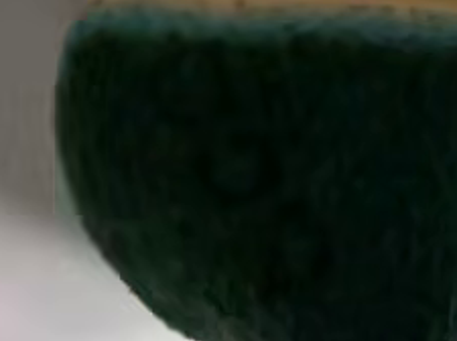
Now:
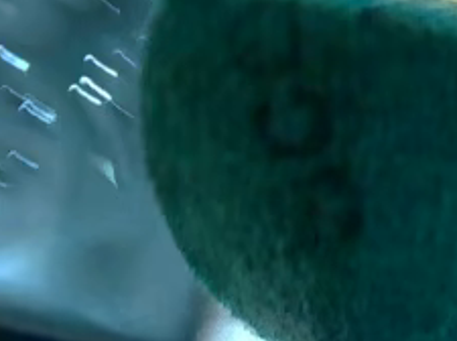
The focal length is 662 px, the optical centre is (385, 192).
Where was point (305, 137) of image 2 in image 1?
moved
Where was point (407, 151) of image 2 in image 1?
moved
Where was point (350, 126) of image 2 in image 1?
moved
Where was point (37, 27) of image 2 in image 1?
out of view
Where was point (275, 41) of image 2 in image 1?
moved
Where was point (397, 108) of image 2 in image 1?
moved
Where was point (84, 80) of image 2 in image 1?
out of view
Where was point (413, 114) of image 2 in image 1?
moved
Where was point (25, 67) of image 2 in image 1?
out of view
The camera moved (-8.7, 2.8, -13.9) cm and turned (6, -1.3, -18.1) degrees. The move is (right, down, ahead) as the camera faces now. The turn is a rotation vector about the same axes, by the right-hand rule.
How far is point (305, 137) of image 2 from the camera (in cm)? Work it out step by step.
Match in image 1: it moved, so can't triangulate
Estimated depth ~ 6.9 cm
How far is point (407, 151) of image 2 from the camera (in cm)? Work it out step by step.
Match in image 1: it moved, so can't triangulate
Estimated depth ~ 6.8 cm
